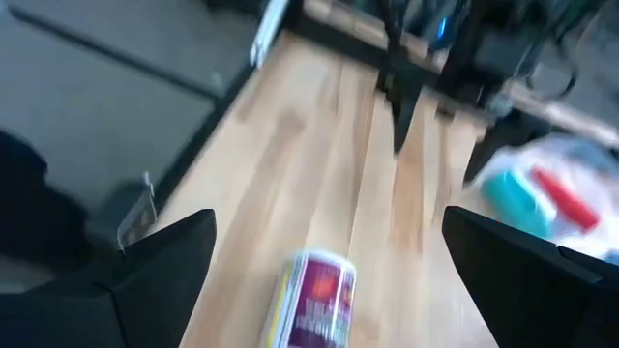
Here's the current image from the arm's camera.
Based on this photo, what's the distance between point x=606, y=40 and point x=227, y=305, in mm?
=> Roughly 5867 millimetres.
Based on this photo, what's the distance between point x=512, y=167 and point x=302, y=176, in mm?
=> Roughly 284 millimetres.
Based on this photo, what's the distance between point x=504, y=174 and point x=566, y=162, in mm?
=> Roughly 265 millimetres.
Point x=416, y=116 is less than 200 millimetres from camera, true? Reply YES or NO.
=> NO.
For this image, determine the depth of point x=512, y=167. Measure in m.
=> I'd estimate 0.416 metres.
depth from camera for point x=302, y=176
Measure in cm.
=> Depth: 37.2 centimetres.
